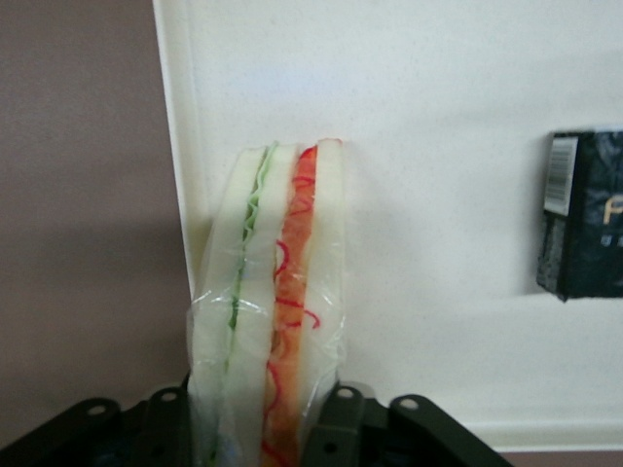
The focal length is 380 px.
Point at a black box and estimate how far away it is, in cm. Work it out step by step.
Position in the image: (584, 215)
Endpoints: (579, 130), (579, 298)
Apparent size = 298 - 130 = 168 px
True size ≈ 7.3 cm
Distance from the camera = focal length × true size / apparent size = 380 × 7.3 / 168 = 16.5 cm
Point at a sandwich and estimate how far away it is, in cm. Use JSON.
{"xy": [277, 293], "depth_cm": 11.7}
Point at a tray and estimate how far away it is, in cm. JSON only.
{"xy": [438, 146], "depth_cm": 17.8}
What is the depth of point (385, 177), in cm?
18.2
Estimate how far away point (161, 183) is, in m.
0.19
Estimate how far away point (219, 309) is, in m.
0.12
